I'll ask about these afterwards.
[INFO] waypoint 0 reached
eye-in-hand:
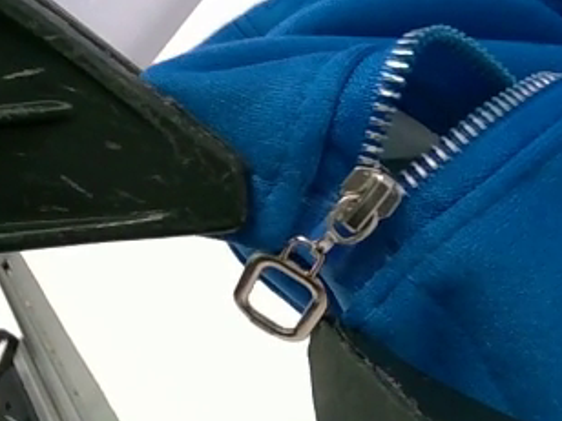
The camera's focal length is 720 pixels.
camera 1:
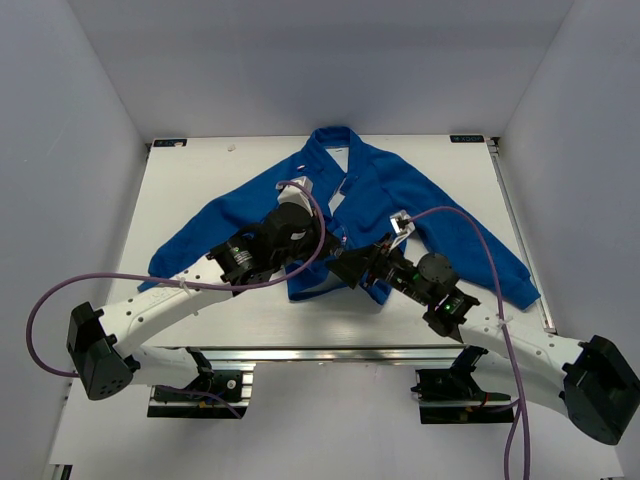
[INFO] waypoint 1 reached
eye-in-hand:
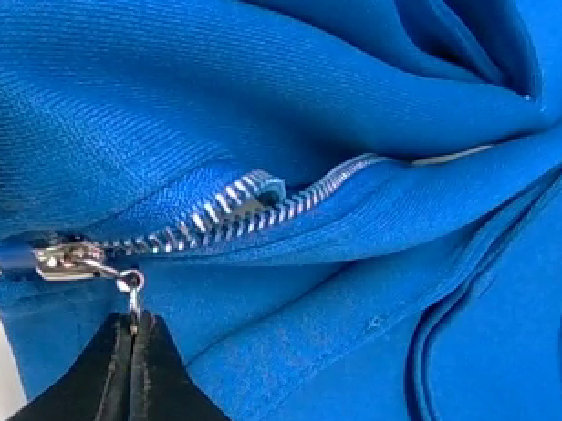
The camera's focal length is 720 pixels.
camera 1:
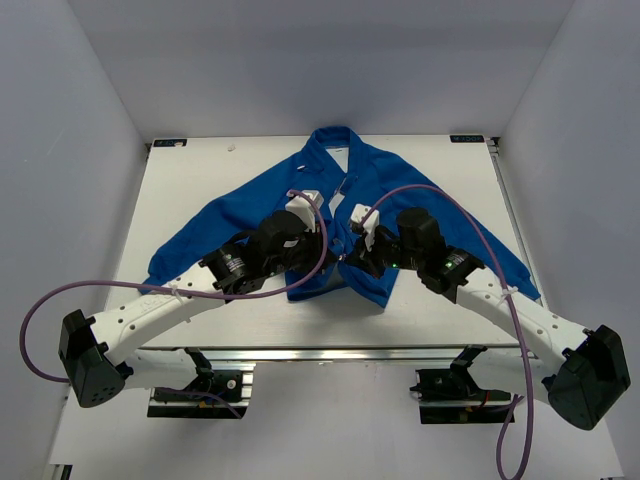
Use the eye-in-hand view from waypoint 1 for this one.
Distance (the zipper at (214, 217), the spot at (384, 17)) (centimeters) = 6.8
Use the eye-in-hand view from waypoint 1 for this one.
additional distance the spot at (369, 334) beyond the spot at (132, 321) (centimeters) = 11.3
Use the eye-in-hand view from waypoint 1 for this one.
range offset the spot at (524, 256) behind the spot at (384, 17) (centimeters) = 13.3
